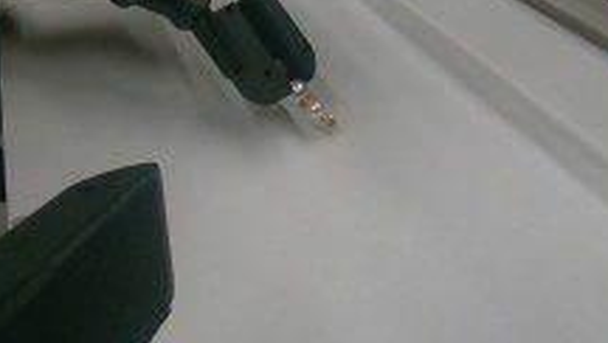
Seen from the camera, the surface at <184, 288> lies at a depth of 19.3 cm.
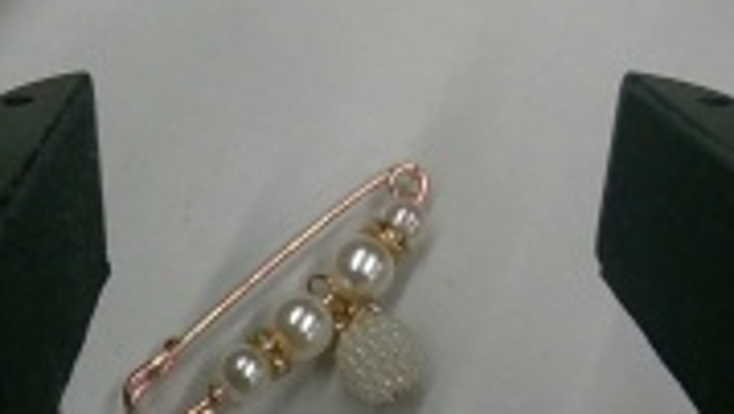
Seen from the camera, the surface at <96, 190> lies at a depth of 10.2 cm.
